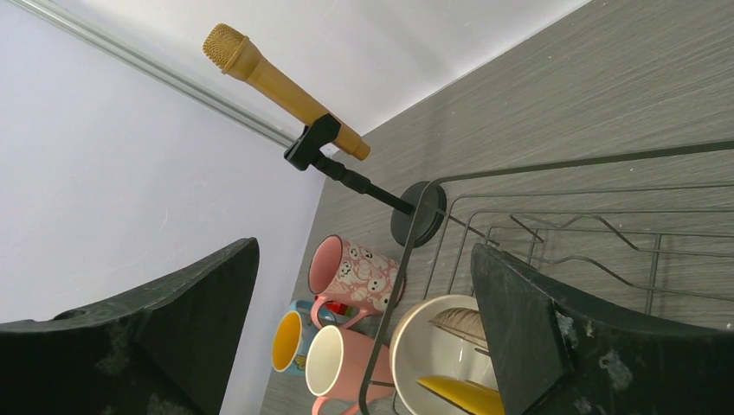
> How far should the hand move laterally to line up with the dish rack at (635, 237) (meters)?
Right by 0.239 m
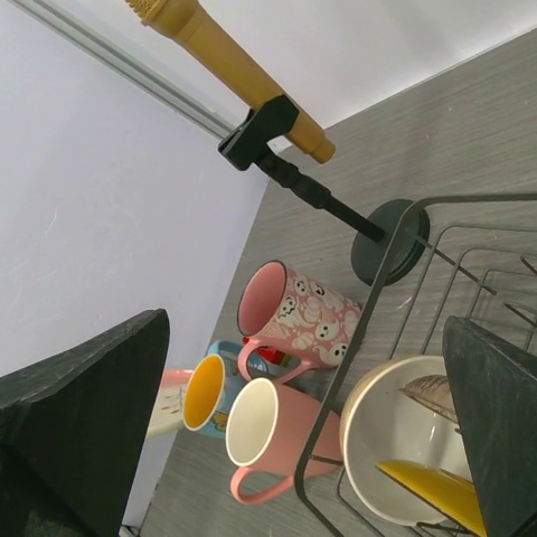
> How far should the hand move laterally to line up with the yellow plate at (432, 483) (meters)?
Right by 0.060 m
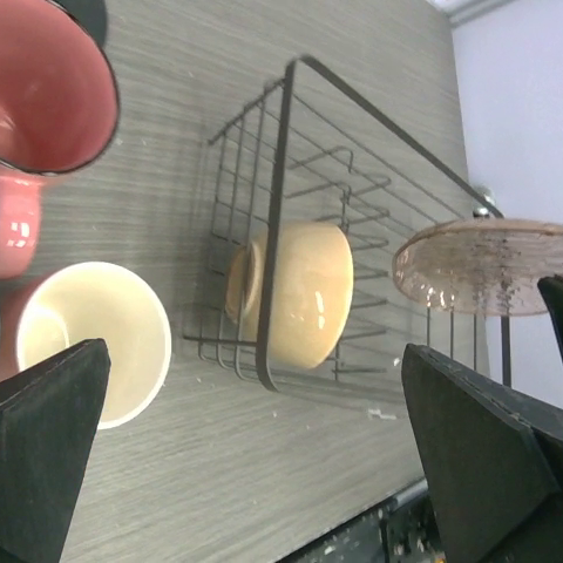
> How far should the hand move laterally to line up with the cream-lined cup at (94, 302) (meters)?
Left by 0.092 m
